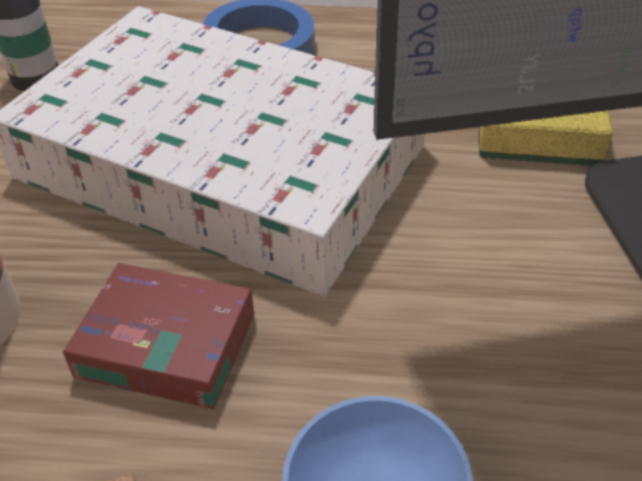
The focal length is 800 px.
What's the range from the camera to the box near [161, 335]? 19.3 inches.
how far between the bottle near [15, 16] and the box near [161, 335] 13.2 inches.
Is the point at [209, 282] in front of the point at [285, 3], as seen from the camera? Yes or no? Yes.
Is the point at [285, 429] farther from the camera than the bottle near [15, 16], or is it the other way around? The bottle near [15, 16].
